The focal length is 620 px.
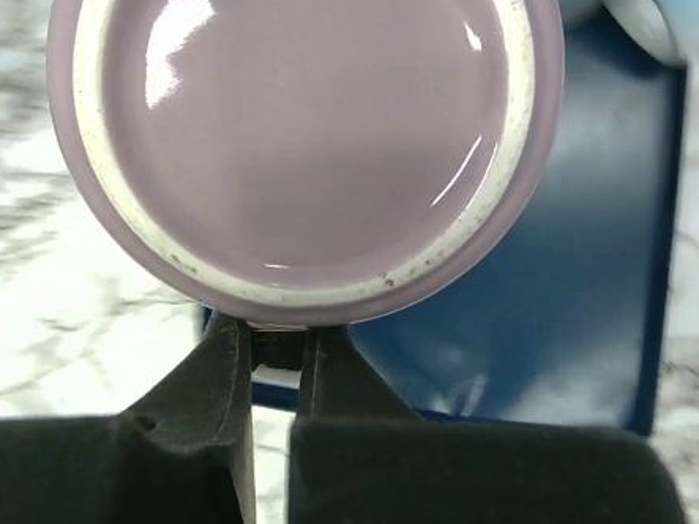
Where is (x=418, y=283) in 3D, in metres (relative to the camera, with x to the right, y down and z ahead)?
(0.011, 0.003, 0.104)

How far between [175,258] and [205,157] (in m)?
0.017

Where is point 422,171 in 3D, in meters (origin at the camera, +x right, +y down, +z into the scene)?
(0.011, -0.015, 0.099)

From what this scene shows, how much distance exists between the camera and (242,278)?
101mm

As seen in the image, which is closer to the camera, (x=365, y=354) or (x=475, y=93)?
(x=475, y=93)

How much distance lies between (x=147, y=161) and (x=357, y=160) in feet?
0.112

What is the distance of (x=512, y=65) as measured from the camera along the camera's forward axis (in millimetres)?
91

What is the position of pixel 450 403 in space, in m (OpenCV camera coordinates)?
(0.048, 0.068, 0.307)

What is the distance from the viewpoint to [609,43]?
0.915 feet

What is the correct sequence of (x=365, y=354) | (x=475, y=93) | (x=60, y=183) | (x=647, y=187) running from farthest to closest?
1. (x=60, y=183)
2. (x=365, y=354)
3. (x=647, y=187)
4. (x=475, y=93)

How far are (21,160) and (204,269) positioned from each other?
0.955 feet

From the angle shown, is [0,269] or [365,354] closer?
[365,354]

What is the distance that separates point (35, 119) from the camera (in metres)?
0.330

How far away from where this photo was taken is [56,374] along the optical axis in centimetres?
34.6

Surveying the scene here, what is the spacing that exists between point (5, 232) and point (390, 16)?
32.2 centimetres

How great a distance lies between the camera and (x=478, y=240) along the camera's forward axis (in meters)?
0.102

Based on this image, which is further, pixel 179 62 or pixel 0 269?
pixel 0 269

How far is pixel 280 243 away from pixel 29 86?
0.297 m

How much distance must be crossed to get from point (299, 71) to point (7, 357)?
12.91 inches

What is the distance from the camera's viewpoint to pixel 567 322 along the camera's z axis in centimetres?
29.4

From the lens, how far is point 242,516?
0.067 metres

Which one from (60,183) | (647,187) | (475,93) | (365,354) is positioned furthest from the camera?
(60,183)

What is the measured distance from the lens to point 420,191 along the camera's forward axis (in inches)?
3.92
